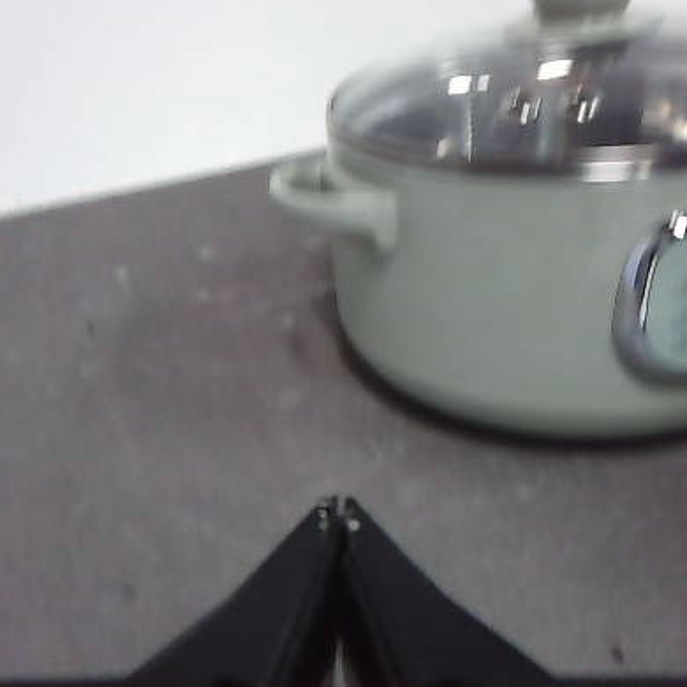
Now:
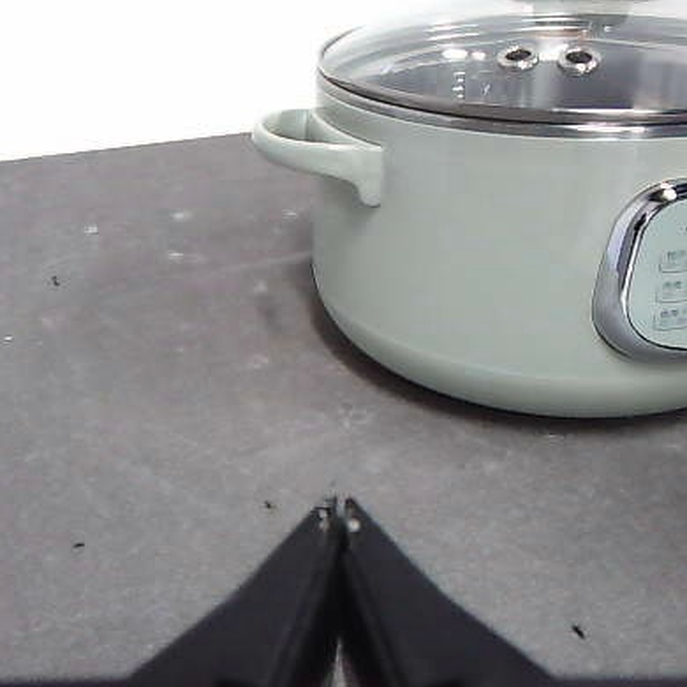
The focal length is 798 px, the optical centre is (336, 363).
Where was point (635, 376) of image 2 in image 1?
[659, 397]
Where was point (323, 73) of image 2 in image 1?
[333, 128]
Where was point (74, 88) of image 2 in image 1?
[96, 134]
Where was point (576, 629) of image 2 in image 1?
[616, 653]
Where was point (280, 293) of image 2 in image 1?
[307, 326]
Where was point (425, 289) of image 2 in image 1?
[447, 325]
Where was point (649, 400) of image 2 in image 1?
[675, 420]
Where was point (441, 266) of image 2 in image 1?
[461, 303]
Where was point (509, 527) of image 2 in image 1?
[545, 554]
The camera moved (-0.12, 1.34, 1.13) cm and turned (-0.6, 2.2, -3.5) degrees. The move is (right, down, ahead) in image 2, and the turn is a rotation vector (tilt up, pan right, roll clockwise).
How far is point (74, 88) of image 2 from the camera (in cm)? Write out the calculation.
Same point in image 1: (96, 134)
Lens distortion: small
With the camera's turn undone = (96, 134) rotated by (0.6, -2.2, 3.5) degrees = (76, 107)
Parallax in y = 107 - 88 = 19 px
Pixels from centre = 107 - 363 = -256 px
Depth = (focal length * move down - pixels from centre * move ahead) / parallax = (798 * 1.34 - (-256) * 1.13) / 19 = (1069.32 - (-289.28)) / 19 = 1358.6 / 19 = 71.5 cm
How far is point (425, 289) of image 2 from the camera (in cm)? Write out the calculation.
Same point in image 1: (447, 325)
Lens distortion: small
With the camera's turn undone = (447, 325) rotated by (0.6, -2.2, 3.5) degrees = (418, 323)
Parallax in y = 323 - 289 = 34 px
Pixels from centre = 323 - 363 = -40 px
Depth = (focal length * move down - pixels from centre * move ahead) / parallax = (798 * 1.34 - (-40) * 1.13) / 34 = (1069.32 - (-45.2)) / 34 = 1114.52 / 34 = 32.8 cm
